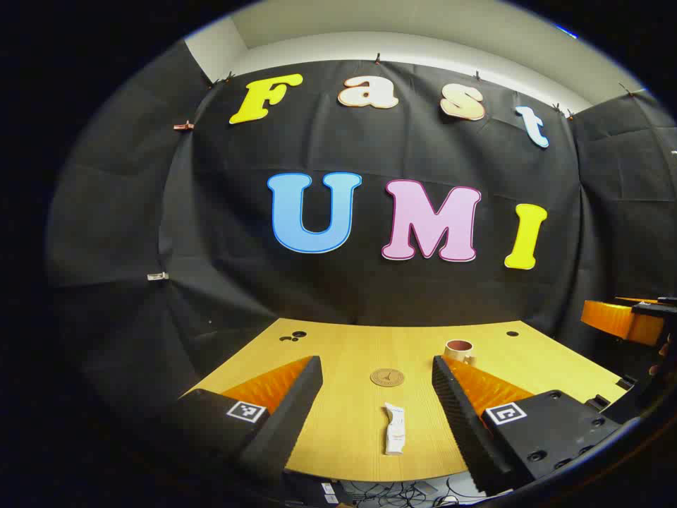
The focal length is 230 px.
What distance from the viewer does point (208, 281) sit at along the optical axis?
804 mm

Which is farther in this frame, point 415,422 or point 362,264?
point 362,264

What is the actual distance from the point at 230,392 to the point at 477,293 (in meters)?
0.91

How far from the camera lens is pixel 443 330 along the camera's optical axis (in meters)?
0.77

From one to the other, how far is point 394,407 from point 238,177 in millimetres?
967

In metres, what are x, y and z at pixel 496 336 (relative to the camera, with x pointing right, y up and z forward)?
(0.590, -0.364, 0.657)

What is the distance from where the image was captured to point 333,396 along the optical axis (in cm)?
42.7

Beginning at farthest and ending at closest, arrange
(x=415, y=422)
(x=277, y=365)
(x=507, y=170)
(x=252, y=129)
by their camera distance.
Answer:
(x=252, y=129) > (x=507, y=170) > (x=277, y=365) > (x=415, y=422)

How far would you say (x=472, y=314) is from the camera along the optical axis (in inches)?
30.48

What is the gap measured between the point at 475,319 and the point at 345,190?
78.3cm

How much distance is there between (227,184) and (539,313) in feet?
5.03

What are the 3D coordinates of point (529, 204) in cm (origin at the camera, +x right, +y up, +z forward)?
(75.9, 24.2, 65.6)

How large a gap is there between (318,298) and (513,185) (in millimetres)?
935

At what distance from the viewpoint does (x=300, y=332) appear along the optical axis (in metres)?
0.78

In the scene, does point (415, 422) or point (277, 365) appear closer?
point (415, 422)

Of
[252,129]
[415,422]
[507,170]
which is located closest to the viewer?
[415,422]

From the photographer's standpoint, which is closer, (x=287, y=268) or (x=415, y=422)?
(x=415, y=422)

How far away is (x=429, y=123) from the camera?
26.54 inches

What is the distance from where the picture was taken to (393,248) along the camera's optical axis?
2.531ft

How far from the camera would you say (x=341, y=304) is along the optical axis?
854 millimetres

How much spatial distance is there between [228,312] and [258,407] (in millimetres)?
892

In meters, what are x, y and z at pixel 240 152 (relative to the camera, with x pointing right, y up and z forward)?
(-0.416, 0.458, 0.775)

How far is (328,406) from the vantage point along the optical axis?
0.39m
